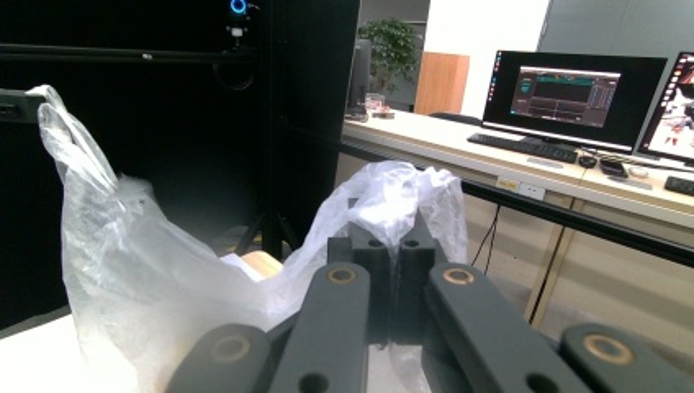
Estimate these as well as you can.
* **nearest to cam (the spot at pixel (205, 218)|the spot at pixel (650, 194)):** the spot at pixel (650, 194)
* **nearest to cam (the spot at pixel (356, 97)|the spot at pixel (531, 135)):** the spot at pixel (531, 135)
* **nearest to cam (the spot at pixel (318, 64)|the spot at pixel (431, 27)):** the spot at pixel (318, 64)
* **depth to the spot at pixel (30, 287):** 4 feet
